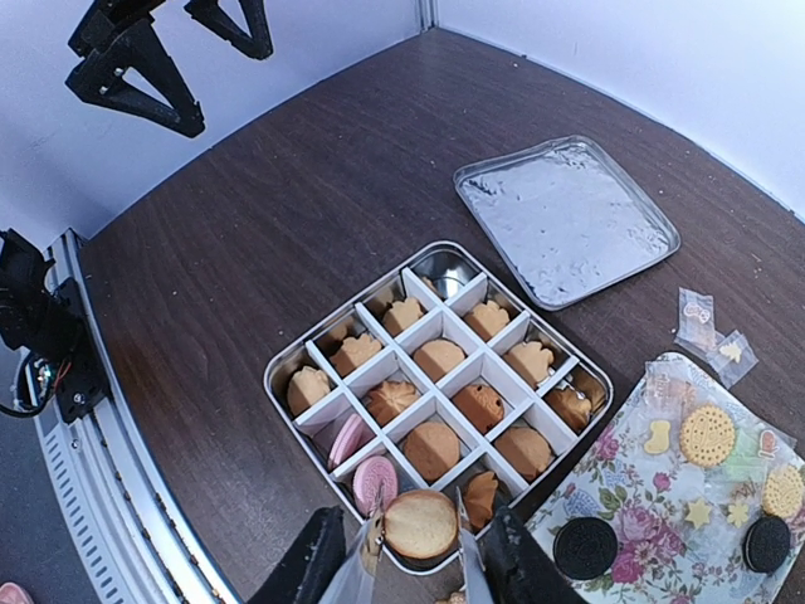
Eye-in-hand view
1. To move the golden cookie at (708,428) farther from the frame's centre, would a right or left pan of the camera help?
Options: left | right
left
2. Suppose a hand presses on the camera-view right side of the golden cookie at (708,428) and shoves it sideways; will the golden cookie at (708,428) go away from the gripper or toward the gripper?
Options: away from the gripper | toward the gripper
toward the gripper
